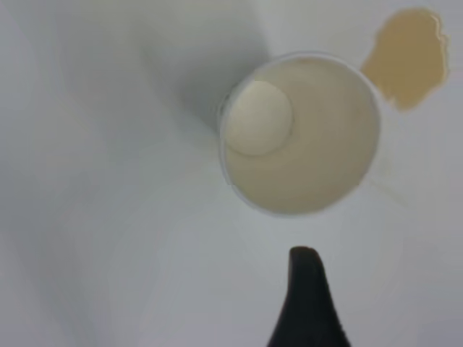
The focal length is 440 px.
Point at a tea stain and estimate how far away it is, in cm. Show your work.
Position in the image: (406, 56)
Edges: (383, 25), (438, 85)
Size in pixels = sqrt((438 - 383)**2 + (85 - 25)**2) = 81 px
Real size ~ 7.1 cm
Distance = focal length * real size / size in pixels = 440 * 7.1 / 81 = 38.6 cm
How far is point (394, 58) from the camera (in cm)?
36.4
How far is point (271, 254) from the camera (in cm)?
38.7
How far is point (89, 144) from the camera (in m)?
0.337
